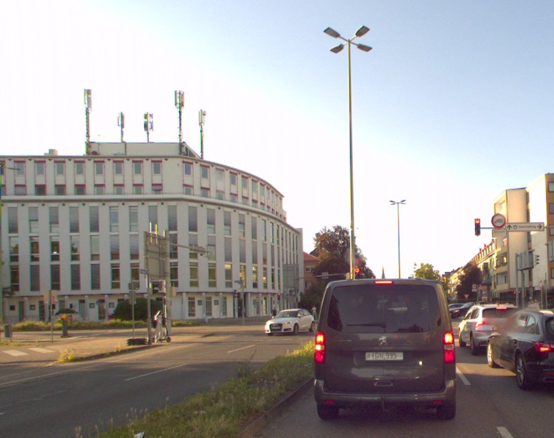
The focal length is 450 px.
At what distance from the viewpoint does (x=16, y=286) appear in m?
65.4

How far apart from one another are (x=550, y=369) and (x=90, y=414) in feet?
23.2

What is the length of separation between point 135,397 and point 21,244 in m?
64.2

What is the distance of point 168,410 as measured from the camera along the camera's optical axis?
6.10 metres

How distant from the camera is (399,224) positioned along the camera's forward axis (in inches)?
2171

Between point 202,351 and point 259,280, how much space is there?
51.7 meters

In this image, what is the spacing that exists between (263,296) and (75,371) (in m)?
59.0

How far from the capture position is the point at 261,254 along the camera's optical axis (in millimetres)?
70665

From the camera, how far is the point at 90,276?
2529 inches

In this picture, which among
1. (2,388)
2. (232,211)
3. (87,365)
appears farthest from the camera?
(232,211)

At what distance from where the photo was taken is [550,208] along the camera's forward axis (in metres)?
53.1

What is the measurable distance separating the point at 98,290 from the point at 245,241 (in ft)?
62.3

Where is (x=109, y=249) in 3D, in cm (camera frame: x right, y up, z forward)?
(-1998, -434, 6442)

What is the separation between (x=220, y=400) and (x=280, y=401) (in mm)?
863

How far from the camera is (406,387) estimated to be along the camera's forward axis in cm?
508

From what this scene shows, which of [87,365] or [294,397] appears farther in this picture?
[87,365]

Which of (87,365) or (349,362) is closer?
(349,362)

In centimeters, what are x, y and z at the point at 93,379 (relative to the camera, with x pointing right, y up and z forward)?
(-422, -382, 1169)

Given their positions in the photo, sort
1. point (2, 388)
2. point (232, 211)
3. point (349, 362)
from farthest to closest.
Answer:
point (232, 211) > point (2, 388) > point (349, 362)

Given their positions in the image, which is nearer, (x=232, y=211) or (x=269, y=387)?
(x=269, y=387)

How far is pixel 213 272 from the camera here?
69335 millimetres

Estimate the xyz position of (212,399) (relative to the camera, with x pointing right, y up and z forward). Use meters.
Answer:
(-0.91, -2.57, 6.64)

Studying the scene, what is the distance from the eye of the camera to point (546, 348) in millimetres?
6336
